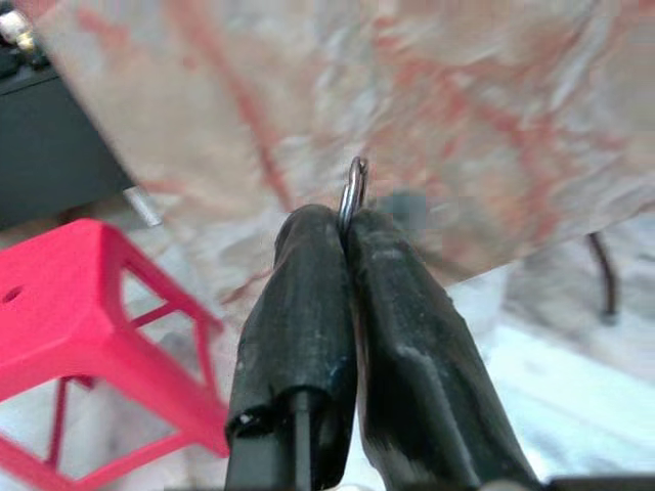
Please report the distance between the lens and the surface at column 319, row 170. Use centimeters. 47.6 centimeters
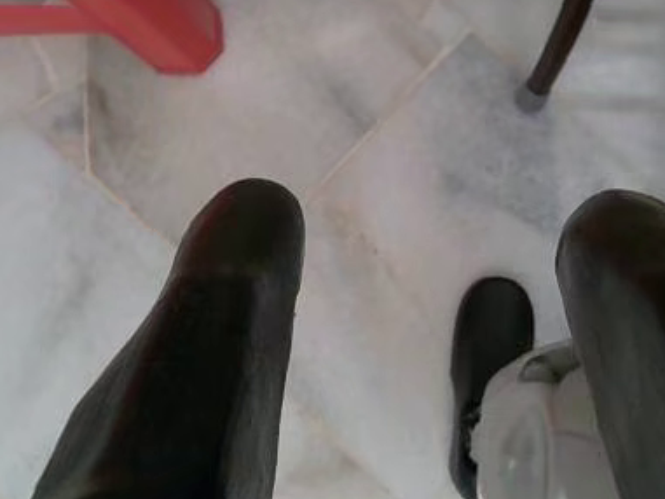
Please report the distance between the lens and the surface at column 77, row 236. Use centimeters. 68.4 centimeters
